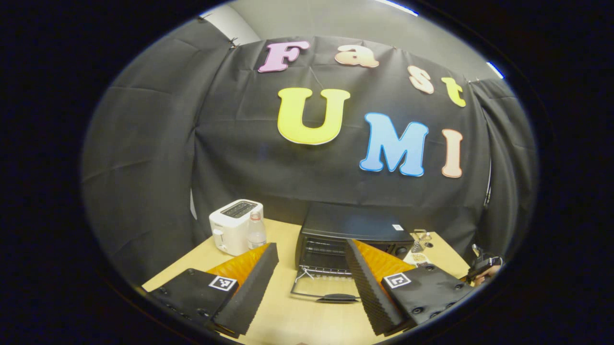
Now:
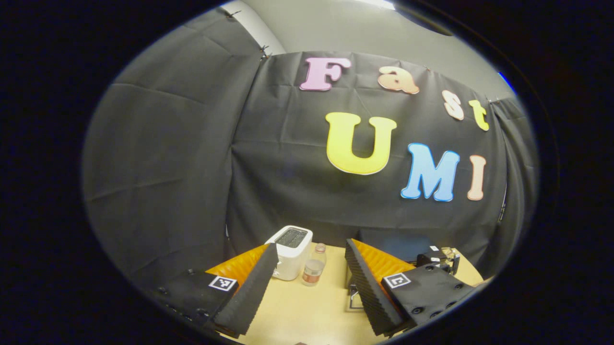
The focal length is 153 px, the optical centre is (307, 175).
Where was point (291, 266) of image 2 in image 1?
[233, 237]
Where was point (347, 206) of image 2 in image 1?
[300, 179]
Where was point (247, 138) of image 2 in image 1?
[208, 120]
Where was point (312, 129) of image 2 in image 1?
[266, 105]
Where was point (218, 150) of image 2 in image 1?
[181, 133]
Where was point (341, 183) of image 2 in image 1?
[294, 156]
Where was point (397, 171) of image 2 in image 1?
[354, 141]
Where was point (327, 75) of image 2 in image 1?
[285, 57]
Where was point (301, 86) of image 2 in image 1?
[259, 69]
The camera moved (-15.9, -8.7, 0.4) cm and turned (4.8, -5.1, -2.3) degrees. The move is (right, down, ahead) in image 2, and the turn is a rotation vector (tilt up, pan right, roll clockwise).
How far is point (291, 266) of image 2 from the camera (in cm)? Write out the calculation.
Match in image 1: (233, 237)
Lens distortion: too large to triangulate
Depth by eye ≈ 41.3 cm
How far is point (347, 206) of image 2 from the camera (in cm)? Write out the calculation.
Match in image 1: (300, 179)
Lens distortion: too large to triangulate
Depth by eye ≈ 70.3 cm
